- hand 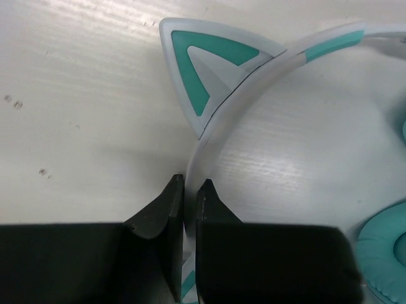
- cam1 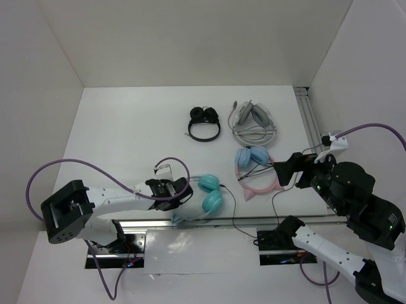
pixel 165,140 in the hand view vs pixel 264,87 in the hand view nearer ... Pixel 264,87 in the hand view.
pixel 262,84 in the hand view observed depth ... 108 mm.
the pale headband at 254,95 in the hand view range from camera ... 110 mm.
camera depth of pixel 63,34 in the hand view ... 116 mm.
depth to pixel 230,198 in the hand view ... 160 mm.
